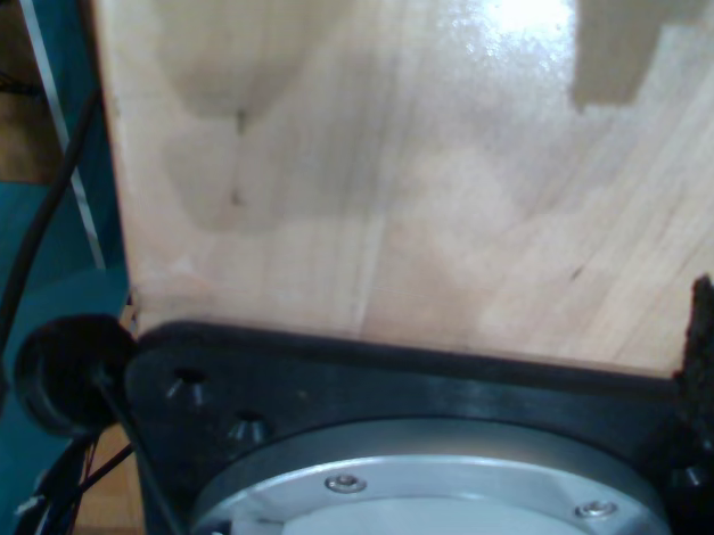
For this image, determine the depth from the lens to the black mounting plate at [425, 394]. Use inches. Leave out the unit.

5

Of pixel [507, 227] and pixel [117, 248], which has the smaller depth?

pixel [507, 227]

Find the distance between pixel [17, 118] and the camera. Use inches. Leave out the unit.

36

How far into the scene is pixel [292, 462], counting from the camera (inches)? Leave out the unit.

5

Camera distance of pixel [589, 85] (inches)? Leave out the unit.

4

